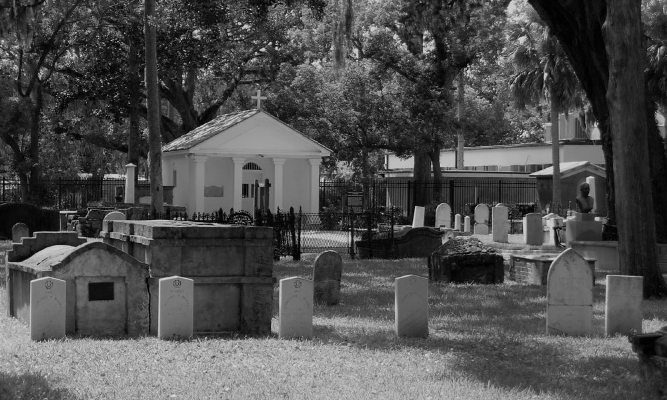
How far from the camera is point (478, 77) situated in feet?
171

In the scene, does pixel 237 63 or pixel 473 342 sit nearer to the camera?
pixel 473 342

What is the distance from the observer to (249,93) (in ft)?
168

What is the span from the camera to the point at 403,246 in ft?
74.6

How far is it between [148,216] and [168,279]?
13.7m

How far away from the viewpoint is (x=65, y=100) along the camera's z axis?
3731 centimetres

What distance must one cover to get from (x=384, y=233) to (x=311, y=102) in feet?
64.1

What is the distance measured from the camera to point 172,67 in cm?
3378

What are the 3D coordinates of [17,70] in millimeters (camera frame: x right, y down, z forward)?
(-14952, -6128, 38188)

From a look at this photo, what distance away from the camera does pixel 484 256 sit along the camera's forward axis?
16234 mm

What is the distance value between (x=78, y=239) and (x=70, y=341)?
3.52m

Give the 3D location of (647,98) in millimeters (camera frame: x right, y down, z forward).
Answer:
(7229, -2329, 18547)

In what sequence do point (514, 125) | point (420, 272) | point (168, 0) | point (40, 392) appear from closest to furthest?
point (40, 392), point (420, 272), point (168, 0), point (514, 125)

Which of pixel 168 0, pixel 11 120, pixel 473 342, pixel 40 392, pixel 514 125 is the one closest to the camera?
pixel 40 392

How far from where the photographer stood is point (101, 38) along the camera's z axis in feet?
117

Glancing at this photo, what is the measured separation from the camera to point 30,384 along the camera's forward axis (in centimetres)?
671

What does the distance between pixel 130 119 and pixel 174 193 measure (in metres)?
4.33

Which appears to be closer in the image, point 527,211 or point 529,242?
point 529,242

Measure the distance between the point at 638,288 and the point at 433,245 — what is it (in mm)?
13276

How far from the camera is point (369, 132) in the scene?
4028 centimetres

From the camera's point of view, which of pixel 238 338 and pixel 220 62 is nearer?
pixel 238 338

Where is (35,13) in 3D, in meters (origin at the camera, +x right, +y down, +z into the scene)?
(-8.87, -5.57, 24.00)

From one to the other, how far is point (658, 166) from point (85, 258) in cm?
1433
